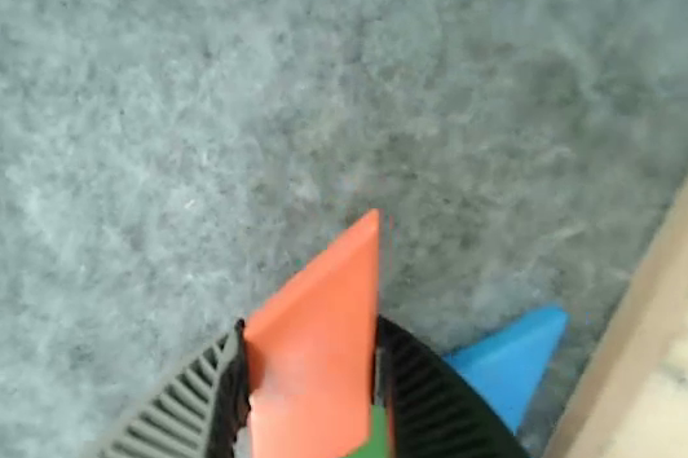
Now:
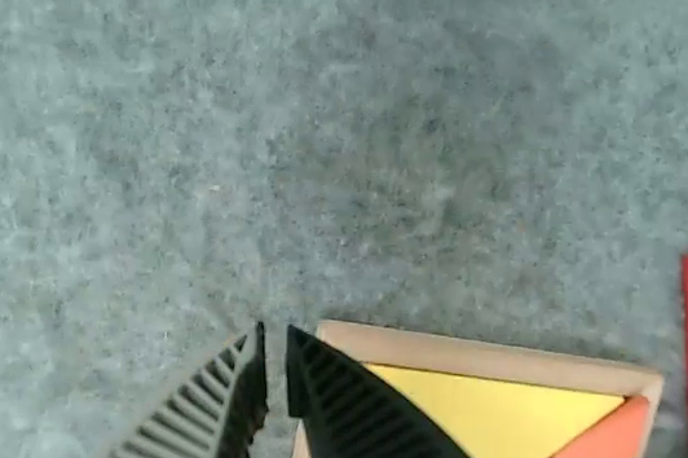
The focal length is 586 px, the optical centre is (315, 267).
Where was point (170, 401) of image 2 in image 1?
on the gripper
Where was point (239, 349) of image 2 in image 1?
on the gripper
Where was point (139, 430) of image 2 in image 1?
on the gripper
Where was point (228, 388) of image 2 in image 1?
on the gripper
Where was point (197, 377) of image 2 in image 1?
on the gripper
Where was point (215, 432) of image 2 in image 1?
on the gripper
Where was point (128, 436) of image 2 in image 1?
on the gripper
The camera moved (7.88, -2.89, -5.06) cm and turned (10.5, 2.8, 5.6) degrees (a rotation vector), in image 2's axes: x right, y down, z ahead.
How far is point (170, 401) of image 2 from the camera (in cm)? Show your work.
Match in image 1: it moves with the camera, so can't triangulate
Depth by eye: about 10.3 cm
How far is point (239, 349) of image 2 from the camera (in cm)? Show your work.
Match in image 1: it moves with the camera, so can't triangulate
Depth by eye: about 11.9 cm
